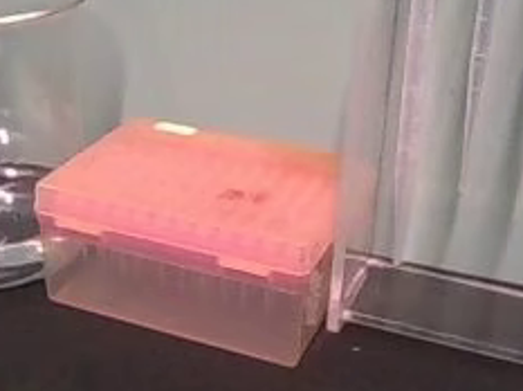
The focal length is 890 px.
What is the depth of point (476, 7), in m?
0.35
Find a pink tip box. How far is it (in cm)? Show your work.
Position in the image: (182, 232)
Edges: (36, 205), (329, 263)
Size in pixels = √((329 − 36)² + (263 − 205)²) = 299 px
True size ≈ 11.8 cm
Distance from the camera = focal length × true size / size in pixels = 890 × 11.8 / 299 = 35.1 cm
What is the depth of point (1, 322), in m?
0.35
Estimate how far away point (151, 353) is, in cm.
33.9
